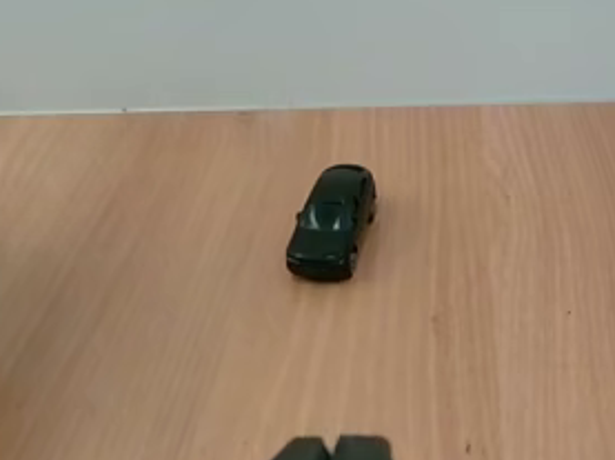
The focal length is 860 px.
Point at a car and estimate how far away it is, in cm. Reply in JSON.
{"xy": [343, 203], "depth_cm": 36.9}
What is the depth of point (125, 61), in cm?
47.4
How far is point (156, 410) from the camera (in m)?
0.300
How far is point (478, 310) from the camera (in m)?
0.339
